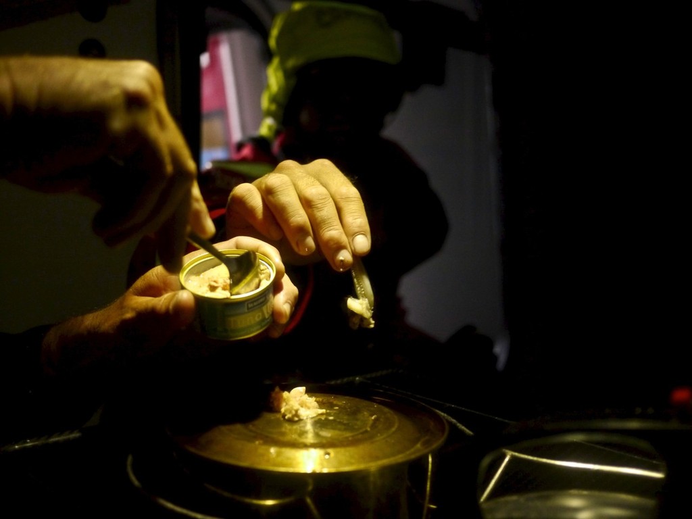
Query: I'd like the real length of the brass pot lid seen at <325, 436>, please. Give it in cm.
Result: 19.5 centimetres
Query: Range to the brass pot lid seen at <325, 436>? Give it in cm.
Result: 46.2 centimetres
